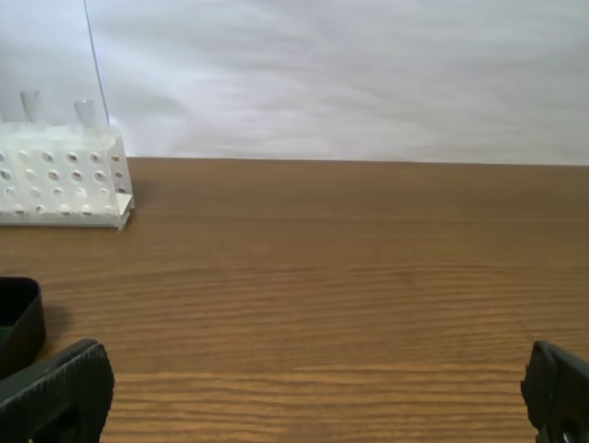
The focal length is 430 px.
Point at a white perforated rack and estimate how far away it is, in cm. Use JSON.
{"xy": [11, 173], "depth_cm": 40.9}
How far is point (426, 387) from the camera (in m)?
0.302
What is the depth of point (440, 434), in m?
0.271
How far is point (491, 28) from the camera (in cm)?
54.9
